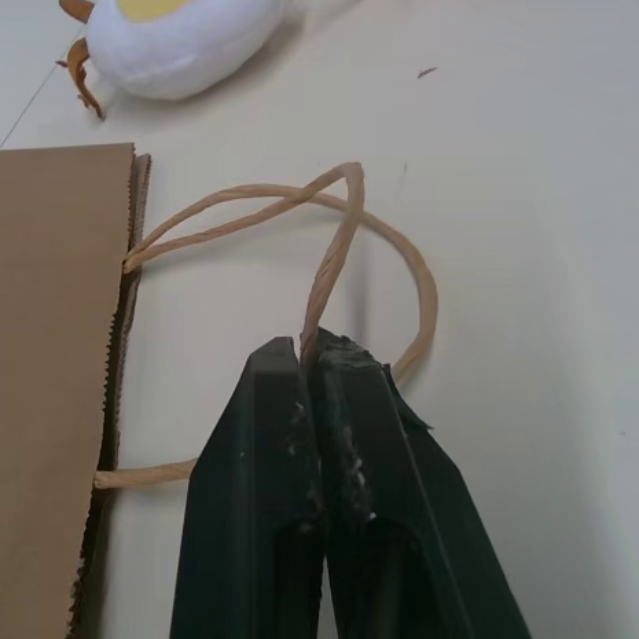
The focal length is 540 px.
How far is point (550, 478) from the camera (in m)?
0.104
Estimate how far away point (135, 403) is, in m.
0.145
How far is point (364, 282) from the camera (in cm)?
14.2
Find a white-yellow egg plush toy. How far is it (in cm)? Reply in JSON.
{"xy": [166, 37], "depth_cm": 20.6}
